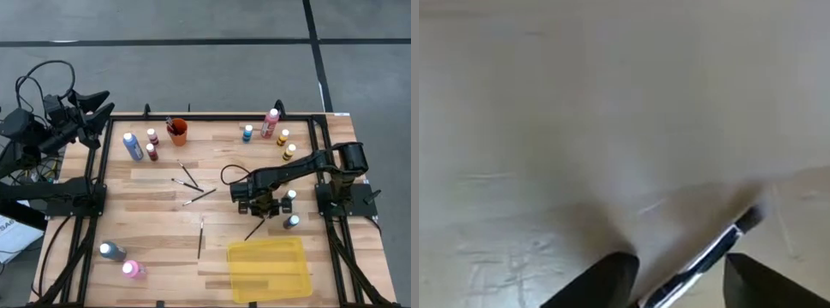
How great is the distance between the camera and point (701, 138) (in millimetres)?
87

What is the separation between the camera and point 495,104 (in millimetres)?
76

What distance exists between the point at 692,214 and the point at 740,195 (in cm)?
1.0

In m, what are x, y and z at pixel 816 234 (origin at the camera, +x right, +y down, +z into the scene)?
(0.044, 0.019, 0.107)

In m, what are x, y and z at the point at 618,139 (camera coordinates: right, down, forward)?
(-0.001, -0.002, 0.083)

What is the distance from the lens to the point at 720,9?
7.6cm

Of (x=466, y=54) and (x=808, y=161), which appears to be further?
(x=808, y=161)

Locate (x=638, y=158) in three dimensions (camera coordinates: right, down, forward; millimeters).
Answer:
(3, 1, 86)

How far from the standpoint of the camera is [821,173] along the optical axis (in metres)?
0.097

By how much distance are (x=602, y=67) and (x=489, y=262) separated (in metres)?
0.044

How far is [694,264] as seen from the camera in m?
0.104

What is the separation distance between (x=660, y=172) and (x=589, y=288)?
0.025 meters

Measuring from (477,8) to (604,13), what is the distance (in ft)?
0.059

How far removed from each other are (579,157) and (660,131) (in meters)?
0.015

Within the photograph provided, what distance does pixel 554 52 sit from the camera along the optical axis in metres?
0.074

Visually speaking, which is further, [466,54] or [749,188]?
[749,188]

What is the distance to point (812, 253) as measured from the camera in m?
0.110

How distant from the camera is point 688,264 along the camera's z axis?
0.104m

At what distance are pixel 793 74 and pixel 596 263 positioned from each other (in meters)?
0.052

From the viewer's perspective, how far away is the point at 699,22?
76mm
